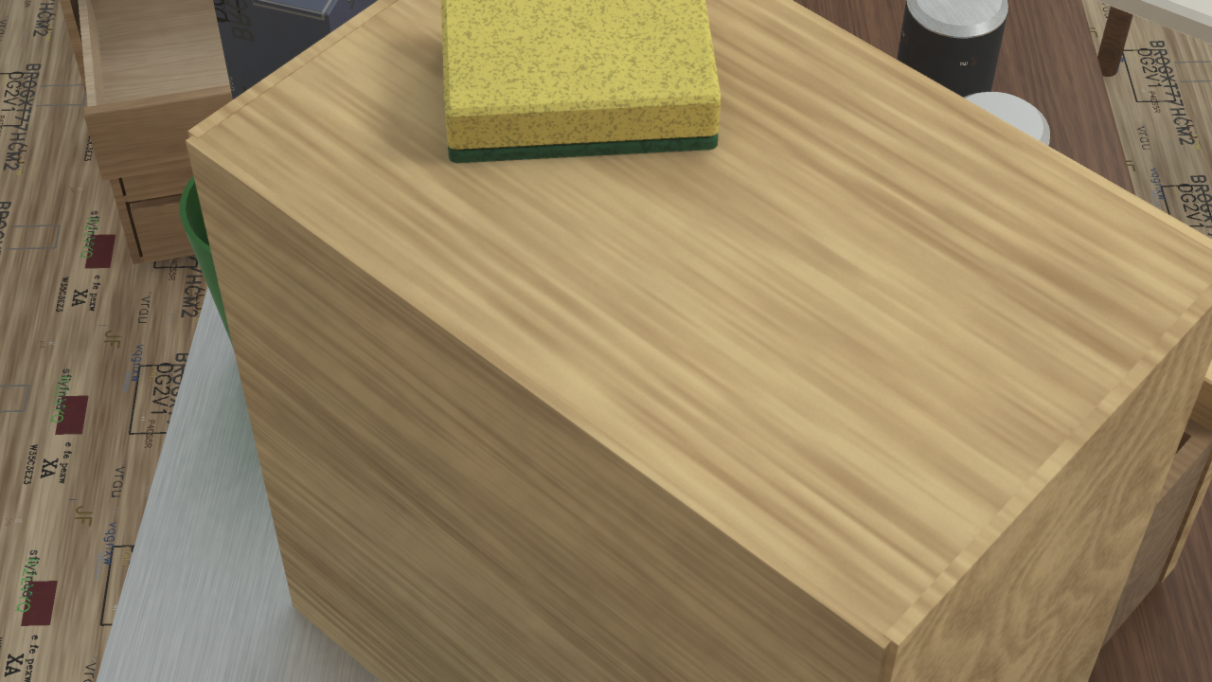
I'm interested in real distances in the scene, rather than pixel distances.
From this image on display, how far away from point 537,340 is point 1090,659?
1.129 ft

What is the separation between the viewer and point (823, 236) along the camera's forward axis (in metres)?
0.68

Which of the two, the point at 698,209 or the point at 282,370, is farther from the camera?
the point at 282,370

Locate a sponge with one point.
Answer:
(578, 79)

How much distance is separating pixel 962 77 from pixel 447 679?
42.5cm

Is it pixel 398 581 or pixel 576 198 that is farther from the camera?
pixel 398 581

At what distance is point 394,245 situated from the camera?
67.5cm

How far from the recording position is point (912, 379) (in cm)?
63.9

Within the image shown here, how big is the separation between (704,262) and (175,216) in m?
1.56

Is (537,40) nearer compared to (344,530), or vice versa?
(537,40)

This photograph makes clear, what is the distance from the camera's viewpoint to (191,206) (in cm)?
97.2

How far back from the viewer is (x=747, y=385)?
0.64m

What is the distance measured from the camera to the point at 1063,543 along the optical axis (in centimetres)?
68.0

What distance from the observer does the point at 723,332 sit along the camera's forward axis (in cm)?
65.1

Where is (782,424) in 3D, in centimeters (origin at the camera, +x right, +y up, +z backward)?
(5.6, -2.7, -62.7)

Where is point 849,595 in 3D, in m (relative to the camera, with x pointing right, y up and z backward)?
(0.073, -0.076, -0.587)

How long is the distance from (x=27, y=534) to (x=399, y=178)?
139.6cm

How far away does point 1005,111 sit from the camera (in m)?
0.98
